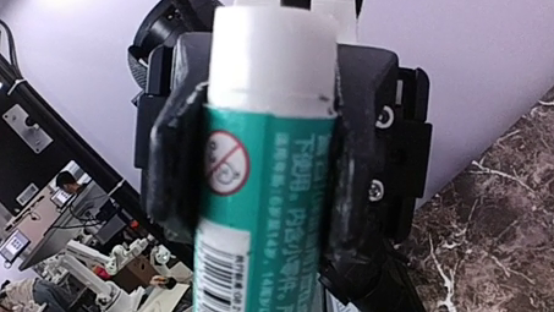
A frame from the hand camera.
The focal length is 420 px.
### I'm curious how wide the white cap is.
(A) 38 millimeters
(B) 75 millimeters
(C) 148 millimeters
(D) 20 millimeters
D

